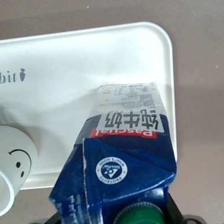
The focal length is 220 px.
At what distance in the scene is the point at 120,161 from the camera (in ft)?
0.44

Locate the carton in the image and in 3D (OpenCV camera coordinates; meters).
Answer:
(120,165), at (0.005, 0.032, 0.131)

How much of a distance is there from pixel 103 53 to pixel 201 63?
4.93 inches

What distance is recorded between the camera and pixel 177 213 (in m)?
0.12

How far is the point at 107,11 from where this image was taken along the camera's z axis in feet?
0.88

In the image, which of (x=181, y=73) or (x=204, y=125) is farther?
(x=204, y=125)

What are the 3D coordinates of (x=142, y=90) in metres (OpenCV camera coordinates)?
(0.038, -0.025, 0.269)

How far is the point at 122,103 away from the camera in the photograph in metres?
0.23

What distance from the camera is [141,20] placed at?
267mm

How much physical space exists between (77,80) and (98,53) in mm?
45

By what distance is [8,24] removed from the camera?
11.31 inches

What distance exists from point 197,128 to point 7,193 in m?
0.27

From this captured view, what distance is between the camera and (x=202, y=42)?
0.27 meters

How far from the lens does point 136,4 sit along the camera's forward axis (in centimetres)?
26.1

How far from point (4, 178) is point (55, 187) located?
0.16 m

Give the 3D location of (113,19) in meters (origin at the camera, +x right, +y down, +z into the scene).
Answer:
(0.002, -0.111, 0.270)

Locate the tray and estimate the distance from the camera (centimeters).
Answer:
[66,62], 28.9 centimeters

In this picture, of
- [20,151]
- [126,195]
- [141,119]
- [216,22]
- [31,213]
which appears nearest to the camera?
[126,195]

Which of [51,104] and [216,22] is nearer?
[216,22]
